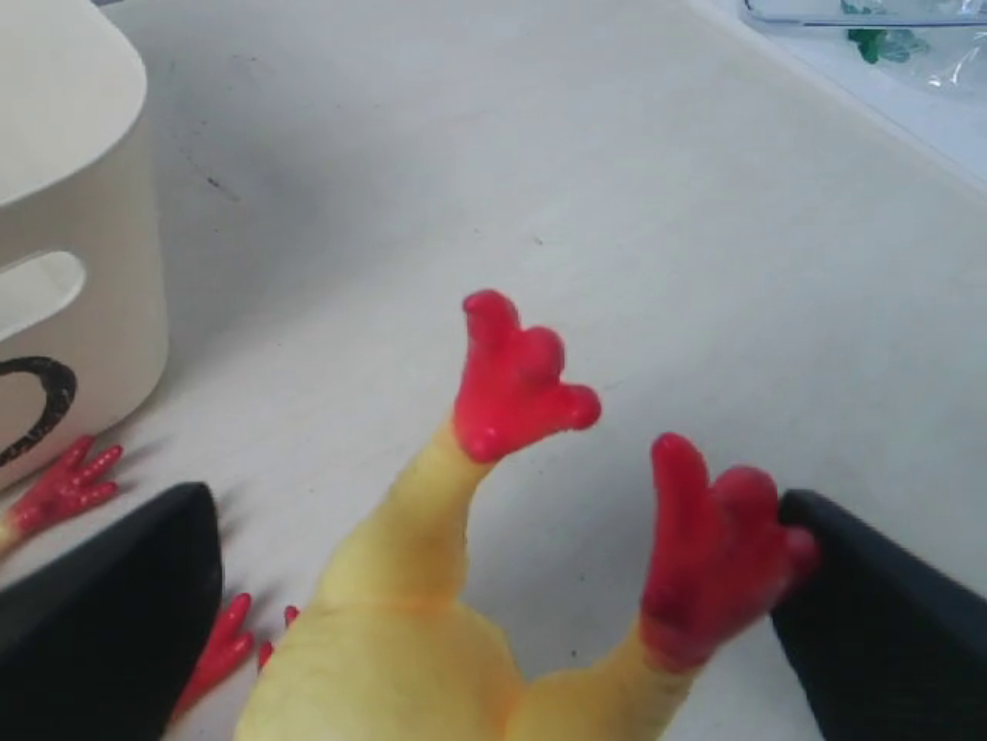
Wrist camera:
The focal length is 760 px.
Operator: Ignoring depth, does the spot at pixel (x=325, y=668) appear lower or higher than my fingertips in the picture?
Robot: Lower.
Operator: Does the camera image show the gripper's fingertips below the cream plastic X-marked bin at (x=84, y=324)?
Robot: Yes.
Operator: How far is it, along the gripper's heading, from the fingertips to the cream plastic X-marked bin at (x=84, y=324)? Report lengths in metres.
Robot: About 0.142 metres.
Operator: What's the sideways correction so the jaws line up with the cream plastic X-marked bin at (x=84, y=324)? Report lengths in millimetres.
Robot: 139 millimetres to the left.
